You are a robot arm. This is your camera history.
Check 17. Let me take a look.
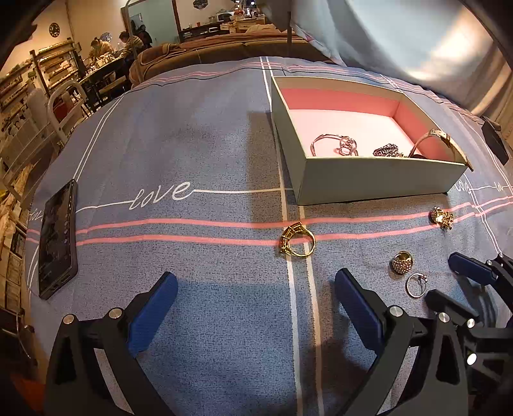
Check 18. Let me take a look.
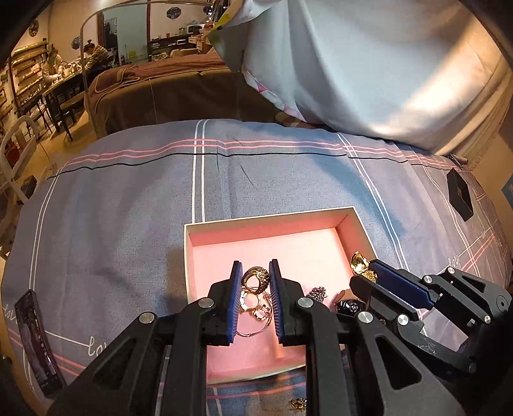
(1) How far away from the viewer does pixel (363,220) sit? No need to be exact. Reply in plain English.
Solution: Pixel (363,220) is at a depth of 27cm.
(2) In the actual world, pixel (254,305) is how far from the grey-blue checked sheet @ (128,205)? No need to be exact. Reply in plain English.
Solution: Pixel (254,305) and the grey-blue checked sheet @ (128,205) are 21cm apart.
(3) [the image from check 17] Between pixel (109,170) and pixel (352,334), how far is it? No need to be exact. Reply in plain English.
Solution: The Euclidean distance from pixel (352,334) to pixel (109,170) measures 29cm.
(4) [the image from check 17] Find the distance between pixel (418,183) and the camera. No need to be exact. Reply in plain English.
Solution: The distance between the camera and pixel (418,183) comes out to 13cm.
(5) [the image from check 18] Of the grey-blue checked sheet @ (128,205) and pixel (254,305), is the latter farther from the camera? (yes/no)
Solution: No.
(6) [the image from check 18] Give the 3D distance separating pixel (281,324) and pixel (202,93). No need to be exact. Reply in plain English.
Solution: A string stretched from pixel (281,324) to pixel (202,93) would measure 104cm.
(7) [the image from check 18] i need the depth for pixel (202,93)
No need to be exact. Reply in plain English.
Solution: The camera is separated from pixel (202,93) by 83cm.
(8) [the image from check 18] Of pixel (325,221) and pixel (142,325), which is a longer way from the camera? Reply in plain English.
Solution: When pixel (325,221) and pixel (142,325) are compared by camera distance, the farther is pixel (325,221).
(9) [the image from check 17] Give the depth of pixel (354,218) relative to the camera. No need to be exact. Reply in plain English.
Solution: Pixel (354,218) has a depth from the camera of 14cm.
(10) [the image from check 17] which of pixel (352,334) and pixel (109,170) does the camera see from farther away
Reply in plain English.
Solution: Of the two, pixel (352,334) and pixel (109,170), the farther is pixel (109,170).
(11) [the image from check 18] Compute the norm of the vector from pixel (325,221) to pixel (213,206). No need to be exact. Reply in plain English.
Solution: The 3D distance between pixel (325,221) and pixel (213,206) comes to 15cm.
